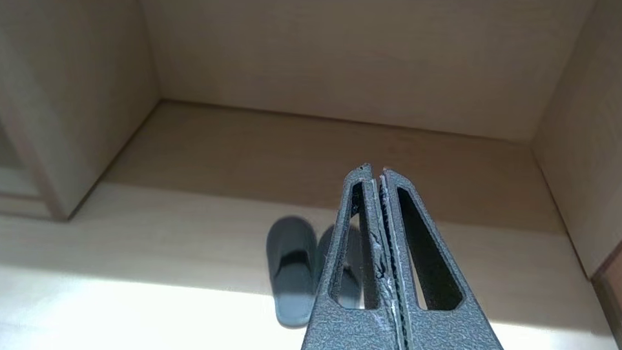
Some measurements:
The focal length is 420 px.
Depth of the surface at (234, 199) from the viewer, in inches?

The depth is 40.5 inches.

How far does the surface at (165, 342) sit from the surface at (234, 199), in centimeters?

Estimated: 37.6 centimeters.

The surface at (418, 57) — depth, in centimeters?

I'd say 113.9 centimeters.

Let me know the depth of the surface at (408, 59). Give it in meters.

I'd say 1.146 meters.

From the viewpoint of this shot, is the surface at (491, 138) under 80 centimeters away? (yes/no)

No.

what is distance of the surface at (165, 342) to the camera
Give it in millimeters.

The surface at (165, 342) sits about 753 millimeters away.

